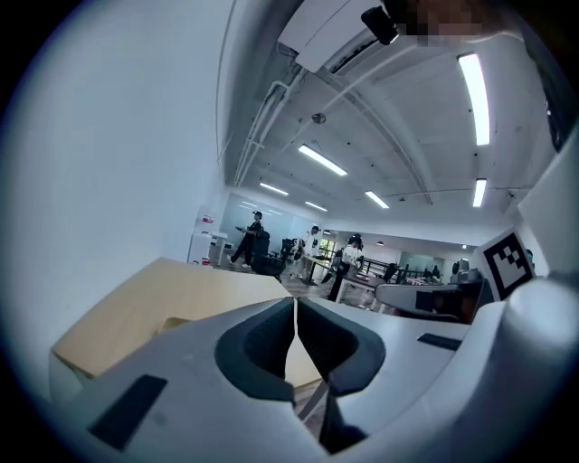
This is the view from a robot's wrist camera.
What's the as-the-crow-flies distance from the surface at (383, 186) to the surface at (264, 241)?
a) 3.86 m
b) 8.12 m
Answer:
a
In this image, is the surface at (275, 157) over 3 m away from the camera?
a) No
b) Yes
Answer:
b
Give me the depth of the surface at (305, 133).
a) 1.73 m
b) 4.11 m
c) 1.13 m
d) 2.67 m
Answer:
d
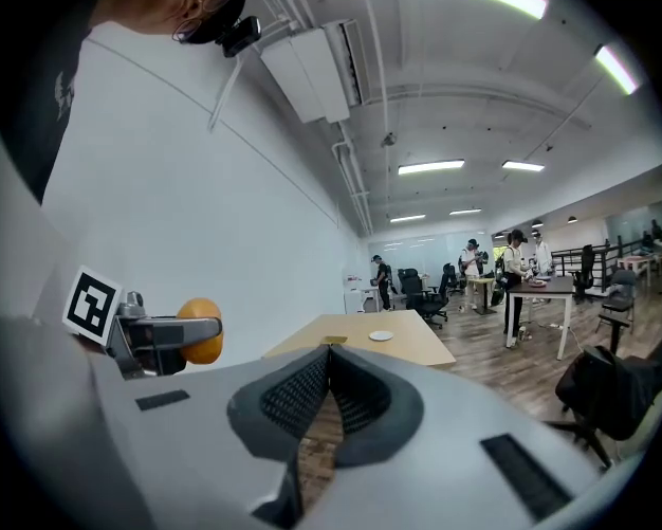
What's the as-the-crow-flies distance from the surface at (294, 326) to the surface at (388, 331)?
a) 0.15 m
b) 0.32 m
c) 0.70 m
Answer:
c
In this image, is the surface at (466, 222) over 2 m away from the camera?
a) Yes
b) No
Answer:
a
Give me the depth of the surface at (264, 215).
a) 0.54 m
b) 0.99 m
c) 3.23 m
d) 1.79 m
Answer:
b
